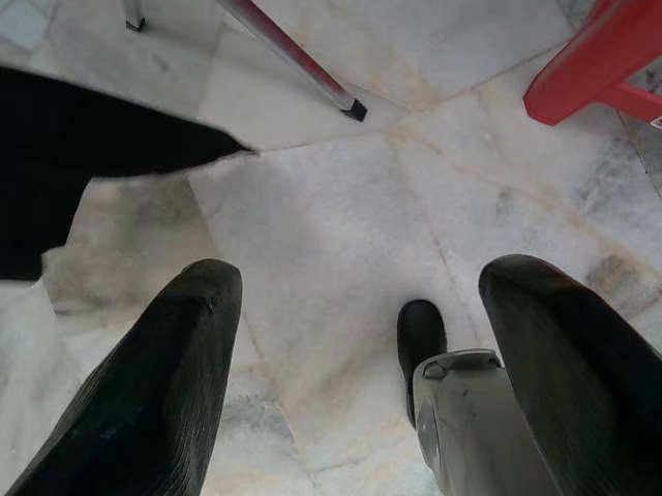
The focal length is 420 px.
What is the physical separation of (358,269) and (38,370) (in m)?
0.560

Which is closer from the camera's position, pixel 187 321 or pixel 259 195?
pixel 187 321

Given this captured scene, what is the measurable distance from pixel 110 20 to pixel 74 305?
1.581 ft

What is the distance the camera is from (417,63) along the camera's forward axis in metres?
0.641

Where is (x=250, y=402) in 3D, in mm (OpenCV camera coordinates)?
(-136, 236, 653)

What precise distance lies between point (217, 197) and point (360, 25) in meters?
0.350

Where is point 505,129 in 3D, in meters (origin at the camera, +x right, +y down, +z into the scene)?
(0.246, -0.179, 0.625)

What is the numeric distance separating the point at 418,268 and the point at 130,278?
0.459m

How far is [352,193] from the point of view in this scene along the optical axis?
645 mm

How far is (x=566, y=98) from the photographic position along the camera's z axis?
21.43 inches

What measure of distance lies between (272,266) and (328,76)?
287 mm

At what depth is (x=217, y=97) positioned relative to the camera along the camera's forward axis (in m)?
0.673

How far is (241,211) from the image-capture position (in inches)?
26.10

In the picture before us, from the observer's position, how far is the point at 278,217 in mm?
656

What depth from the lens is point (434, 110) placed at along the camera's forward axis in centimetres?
63.6

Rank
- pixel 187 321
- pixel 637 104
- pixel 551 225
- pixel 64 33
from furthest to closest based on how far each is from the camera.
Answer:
pixel 64 33 → pixel 551 225 → pixel 637 104 → pixel 187 321

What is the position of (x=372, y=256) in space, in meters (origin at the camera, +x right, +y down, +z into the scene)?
(0.051, 0.010, 0.639)

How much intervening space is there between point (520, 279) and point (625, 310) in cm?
64.2

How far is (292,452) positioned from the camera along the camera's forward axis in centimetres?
64.3

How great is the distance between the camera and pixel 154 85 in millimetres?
687

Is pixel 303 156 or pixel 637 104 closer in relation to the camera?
pixel 637 104

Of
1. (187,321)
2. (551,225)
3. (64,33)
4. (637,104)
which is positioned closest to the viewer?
(187,321)
